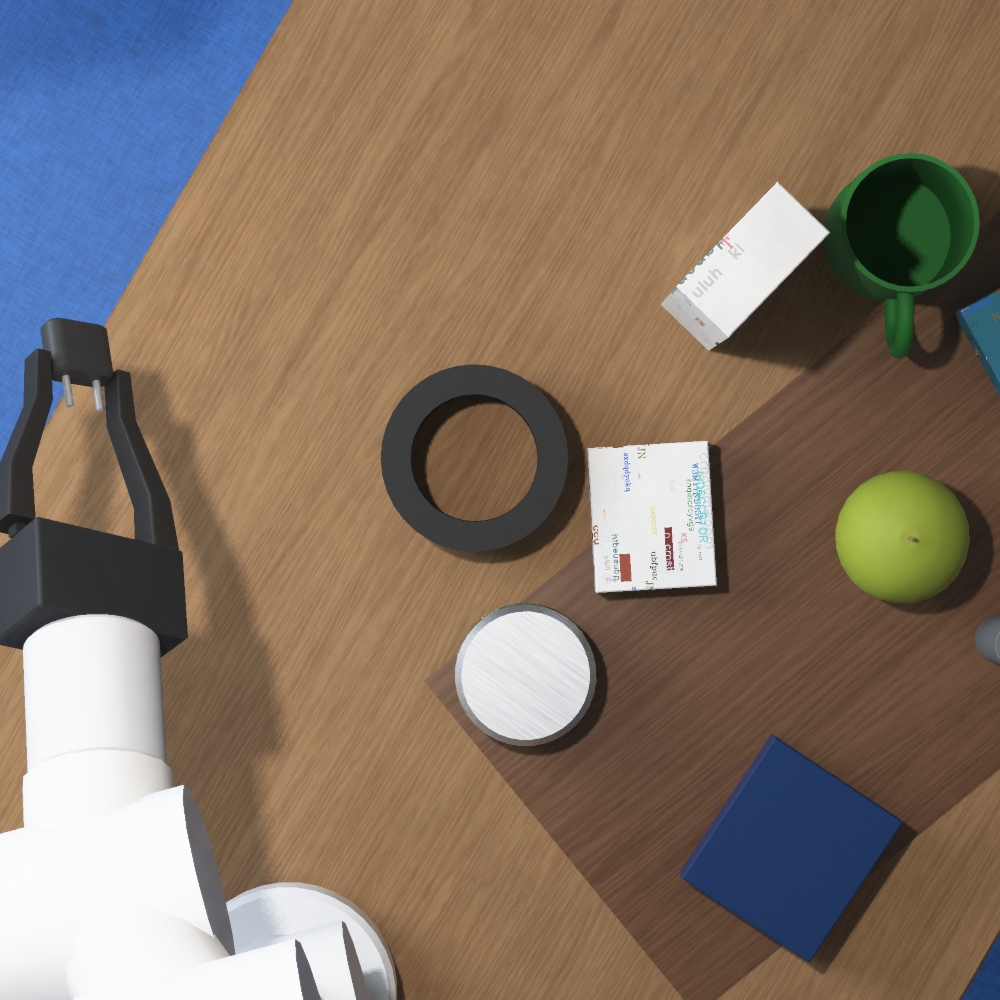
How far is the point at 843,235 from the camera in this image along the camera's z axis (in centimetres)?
195.9

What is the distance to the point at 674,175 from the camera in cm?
206.7

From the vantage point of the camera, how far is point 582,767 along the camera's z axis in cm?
206.8

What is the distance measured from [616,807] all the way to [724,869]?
7.9cm

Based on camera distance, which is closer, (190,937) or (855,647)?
(190,937)

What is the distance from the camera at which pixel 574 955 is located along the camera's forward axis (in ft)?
6.786

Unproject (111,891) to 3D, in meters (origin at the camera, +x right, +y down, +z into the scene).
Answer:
(-0.187, 0.188, 1.632)

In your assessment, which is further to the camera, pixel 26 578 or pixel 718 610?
pixel 718 610

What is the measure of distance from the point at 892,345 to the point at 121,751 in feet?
1.888

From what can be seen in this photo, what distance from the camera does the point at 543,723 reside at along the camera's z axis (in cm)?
203.3

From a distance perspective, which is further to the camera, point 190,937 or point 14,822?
point 14,822

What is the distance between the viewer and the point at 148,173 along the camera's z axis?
2.892 metres

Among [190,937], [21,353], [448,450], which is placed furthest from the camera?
[21,353]

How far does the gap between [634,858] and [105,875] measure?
51.2 cm

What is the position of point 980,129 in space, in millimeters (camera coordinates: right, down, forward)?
(293, -226, 2067)

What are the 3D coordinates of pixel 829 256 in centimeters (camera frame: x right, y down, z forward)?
(19.9, -14.7, 204.9)

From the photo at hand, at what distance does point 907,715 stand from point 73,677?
59.1 cm

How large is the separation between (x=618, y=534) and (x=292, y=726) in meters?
0.232

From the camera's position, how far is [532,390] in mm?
2019

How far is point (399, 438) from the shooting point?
2.019m

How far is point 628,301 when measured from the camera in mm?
2067

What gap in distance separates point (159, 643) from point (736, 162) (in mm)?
531

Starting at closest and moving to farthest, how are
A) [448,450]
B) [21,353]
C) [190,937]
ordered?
[190,937]
[448,450]
[21,353]
